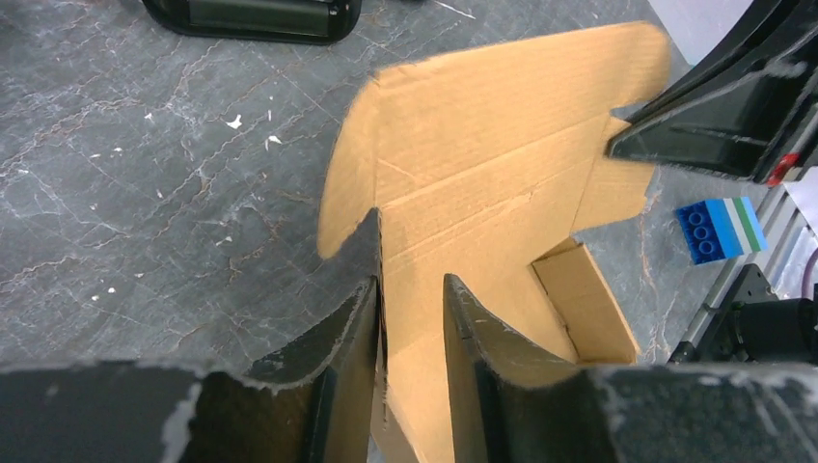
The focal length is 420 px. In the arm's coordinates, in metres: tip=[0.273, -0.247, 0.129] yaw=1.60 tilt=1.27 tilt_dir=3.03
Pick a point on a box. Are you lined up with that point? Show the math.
Box: at (478, 129)
Spot straight below the gripper: (326, 327)
Gap right in the picture ~ 0.025 m
Gap up in the picture ~ 0.064 m
Picture right, in the arm's axes = (cos(yaw), sin(yaw)) = (cos(1.60), sin(1.60)) = (-0.029, 1.000)
Picture up, in the arm's axes = (-sin(yaw), cos(yaw)) = (-1.000, -0.029)
Move = gap right * picture right + gap up * picture up = 0.025 * (-0.029, 1.000) + 0.064 * (-1.000, -0.029) = (-0.065, 0.023) m
Goal = tip + move = (0.273, -0.247) + (-0.065, 0.023) = (0.208, -0.224) m
Distance to move = sqrt((-0.065)**2 + 0.023**2) = 0.069 m
Lined up (within 0.02 m)? 0.069 >= 0.02, so no
